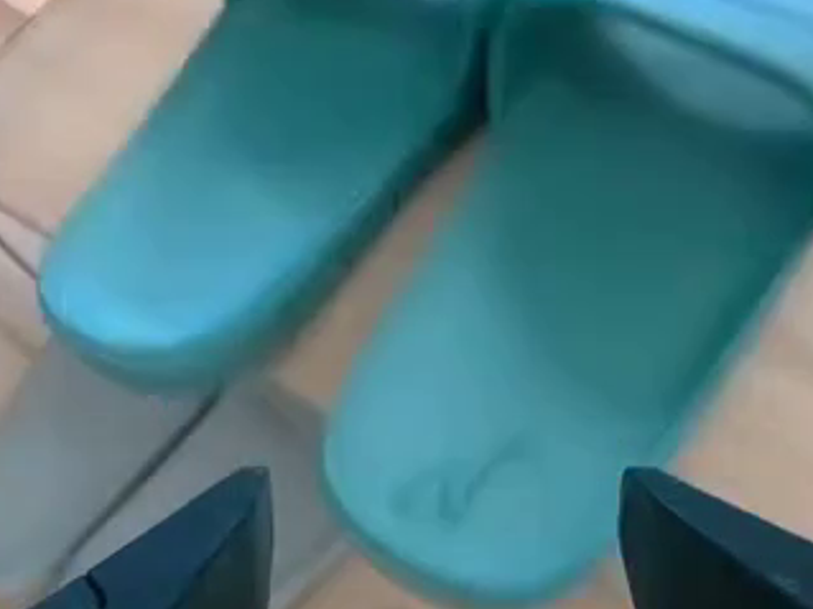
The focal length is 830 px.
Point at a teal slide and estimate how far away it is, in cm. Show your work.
Location: (661, 87)
Opposite edges: (482, 159), (759, 317)
Span in pixels = √((759 - 482)² + (317 - 159)²) = 319 px
Actual span ≈ 8.5 cm
Distance = focal length × actual span / span in pixels = 830 × 8.5 / 319 = 22.1 cm
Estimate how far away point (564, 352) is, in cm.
20.9
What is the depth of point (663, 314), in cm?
20.7
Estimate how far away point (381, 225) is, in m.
0.26
